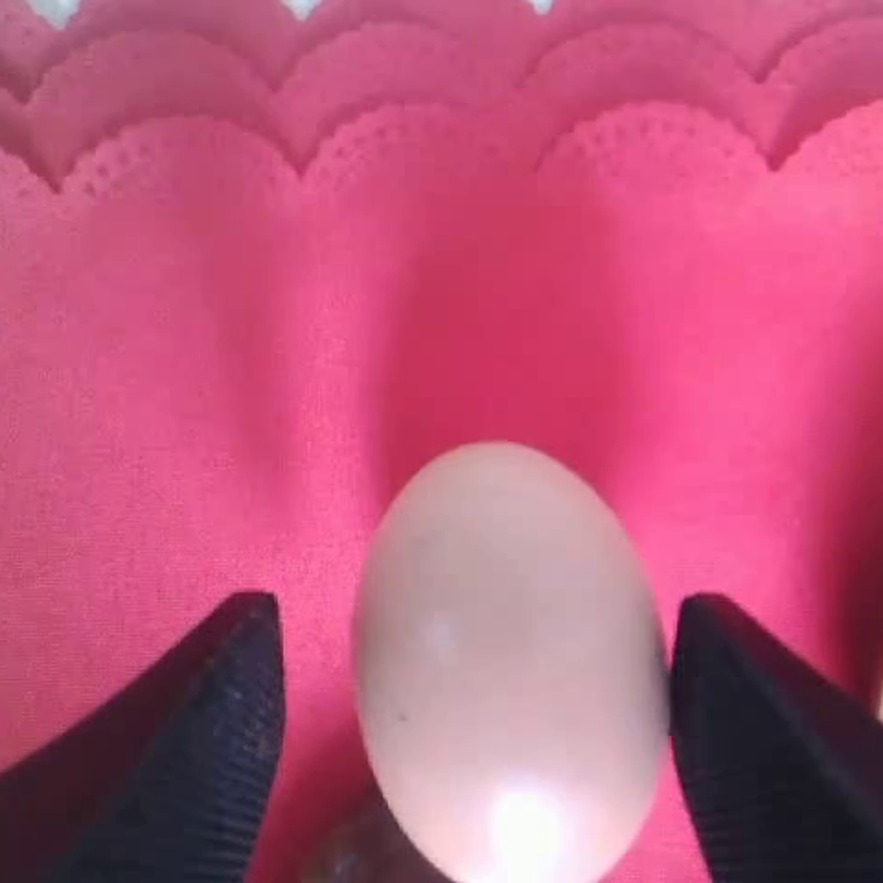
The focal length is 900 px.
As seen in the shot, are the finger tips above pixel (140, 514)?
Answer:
No.
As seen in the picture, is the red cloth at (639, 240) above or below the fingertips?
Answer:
In the picture, the red cloth at (639, 240) is above the fingertips.
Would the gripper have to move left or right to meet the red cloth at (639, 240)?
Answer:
Should be right.
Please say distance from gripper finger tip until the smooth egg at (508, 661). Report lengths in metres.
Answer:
About 0.016 metres straight-line.
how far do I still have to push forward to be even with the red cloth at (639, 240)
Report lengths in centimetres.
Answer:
Something like 4.1 centimetres.
